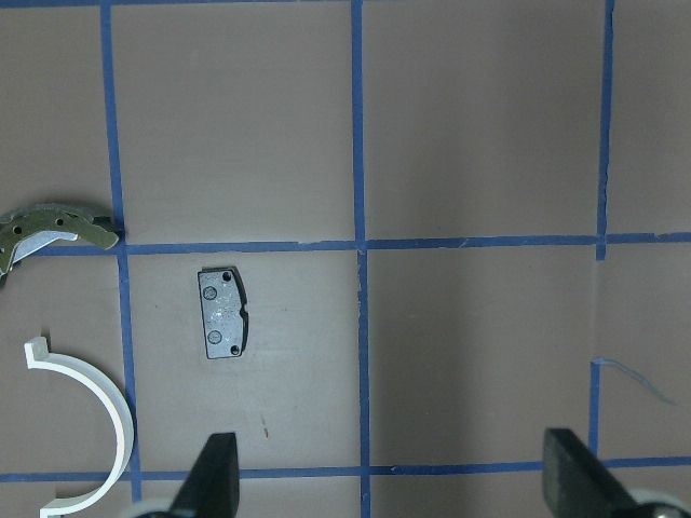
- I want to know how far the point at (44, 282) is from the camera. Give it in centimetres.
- about 50.2cm
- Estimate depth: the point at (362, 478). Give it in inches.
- about 20.8in
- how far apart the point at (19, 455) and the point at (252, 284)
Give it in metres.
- about 0.305m
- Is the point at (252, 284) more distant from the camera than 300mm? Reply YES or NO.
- YES
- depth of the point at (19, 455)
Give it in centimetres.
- about 52.0cm
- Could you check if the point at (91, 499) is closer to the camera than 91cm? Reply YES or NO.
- YES
